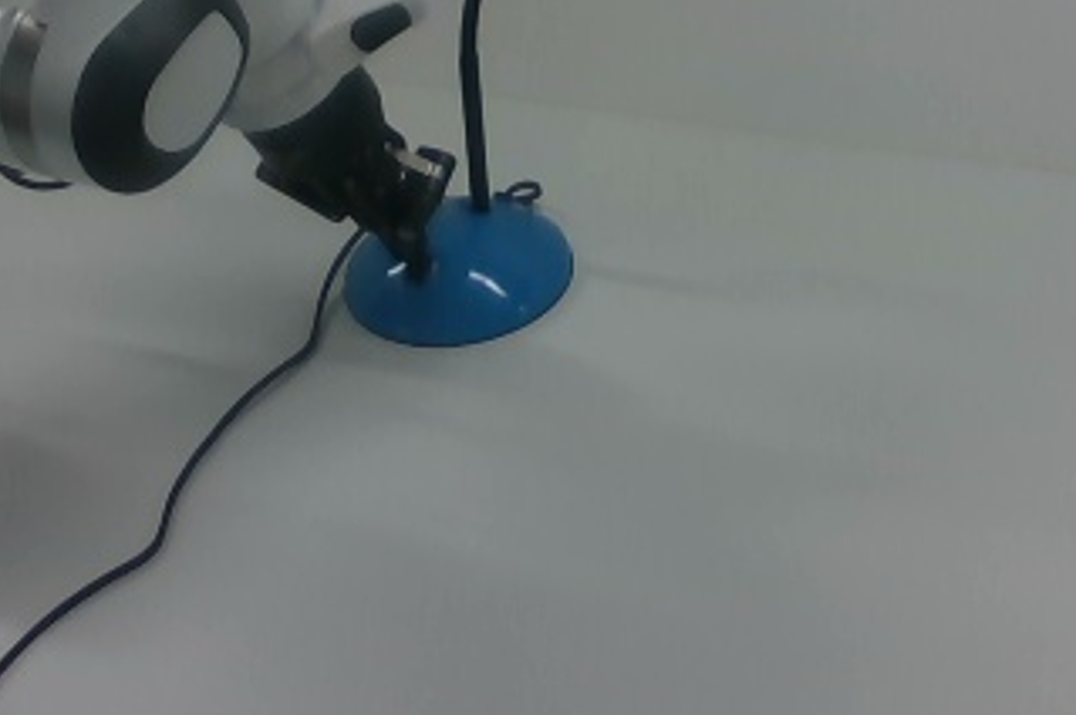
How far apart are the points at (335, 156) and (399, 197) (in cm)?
9.8
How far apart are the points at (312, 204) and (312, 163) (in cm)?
9.7
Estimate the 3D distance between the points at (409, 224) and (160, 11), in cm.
26.8
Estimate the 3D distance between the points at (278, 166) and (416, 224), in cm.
9.8
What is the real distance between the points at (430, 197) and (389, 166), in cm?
2.8
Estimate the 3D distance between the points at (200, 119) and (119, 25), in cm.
6.1
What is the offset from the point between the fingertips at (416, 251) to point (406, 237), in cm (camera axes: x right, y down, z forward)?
-0.5, -0.9, -2.8
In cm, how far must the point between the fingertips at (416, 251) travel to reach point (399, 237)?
3.3
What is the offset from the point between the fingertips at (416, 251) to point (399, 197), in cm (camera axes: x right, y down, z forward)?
-0.9, -3.2, -3.8
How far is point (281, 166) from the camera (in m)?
1.099
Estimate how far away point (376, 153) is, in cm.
111.0
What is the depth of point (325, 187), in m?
1.146
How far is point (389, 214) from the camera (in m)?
1.163
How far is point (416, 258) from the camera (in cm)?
120.8
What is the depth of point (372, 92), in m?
1.106
